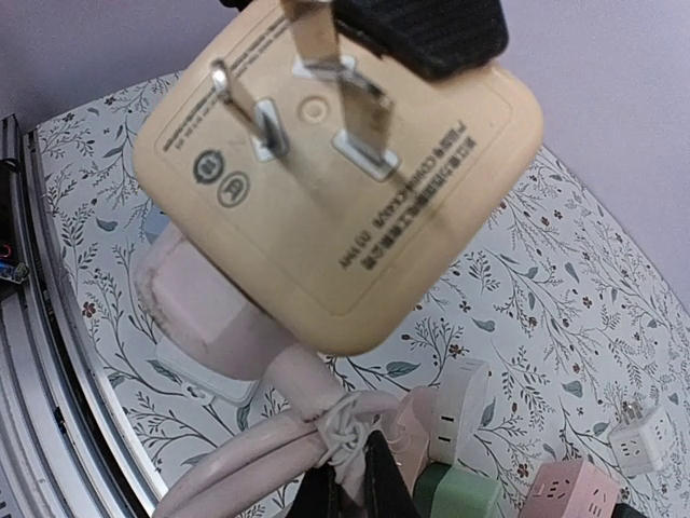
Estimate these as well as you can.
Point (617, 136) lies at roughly 46.1 centimeters from the camera.
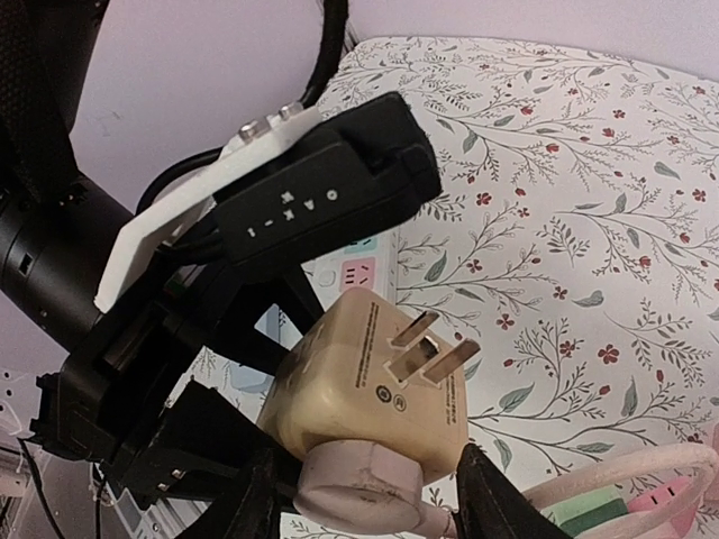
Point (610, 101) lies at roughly 37.1 centimeters from the camera.
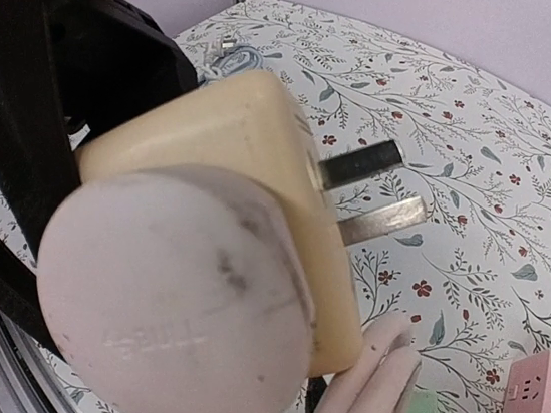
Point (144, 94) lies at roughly 10.4 centimeters from the camera.
